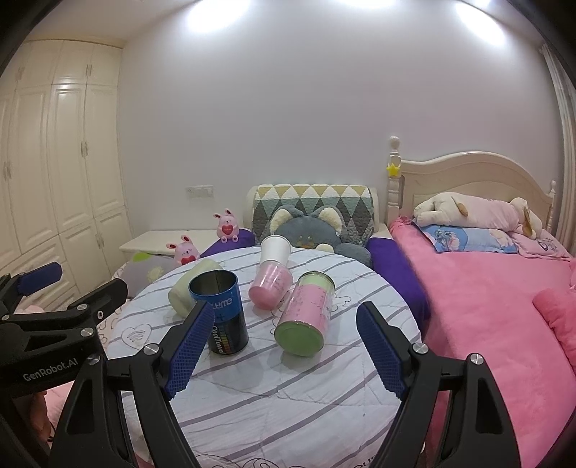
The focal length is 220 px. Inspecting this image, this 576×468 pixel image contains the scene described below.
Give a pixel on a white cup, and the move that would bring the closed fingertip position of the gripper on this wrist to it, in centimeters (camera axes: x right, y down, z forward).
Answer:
(274, 248), offset (-2.2, -3.2, 35.7)

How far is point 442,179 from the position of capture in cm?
104.4

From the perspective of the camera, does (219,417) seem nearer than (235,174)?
Yes

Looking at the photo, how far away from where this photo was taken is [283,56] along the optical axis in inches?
38.26

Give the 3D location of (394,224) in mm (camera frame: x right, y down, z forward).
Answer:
(638, -127, 1174)

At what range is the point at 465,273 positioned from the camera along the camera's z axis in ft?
2.12

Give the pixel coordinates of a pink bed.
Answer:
(486, 306)

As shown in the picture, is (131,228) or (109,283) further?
(131,228)

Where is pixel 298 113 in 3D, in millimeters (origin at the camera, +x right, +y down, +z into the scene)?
(81, -771, 1126)

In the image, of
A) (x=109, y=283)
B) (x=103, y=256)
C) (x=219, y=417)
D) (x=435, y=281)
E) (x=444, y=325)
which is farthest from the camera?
(x=103, y=256)

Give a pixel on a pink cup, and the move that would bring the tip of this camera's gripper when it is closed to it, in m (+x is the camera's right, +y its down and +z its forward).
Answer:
(270,290), offset (-0.024, 0.036, 0.236)

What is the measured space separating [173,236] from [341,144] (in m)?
1.34

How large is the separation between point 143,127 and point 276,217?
4.569 feet

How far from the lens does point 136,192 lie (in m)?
1.61

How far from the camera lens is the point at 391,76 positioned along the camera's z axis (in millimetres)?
886

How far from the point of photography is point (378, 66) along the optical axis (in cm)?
87.7

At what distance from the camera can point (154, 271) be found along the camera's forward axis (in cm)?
111.1

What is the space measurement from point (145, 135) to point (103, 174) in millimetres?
547

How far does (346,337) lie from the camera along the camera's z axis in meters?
0.30

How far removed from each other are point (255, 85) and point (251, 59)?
0.21 m
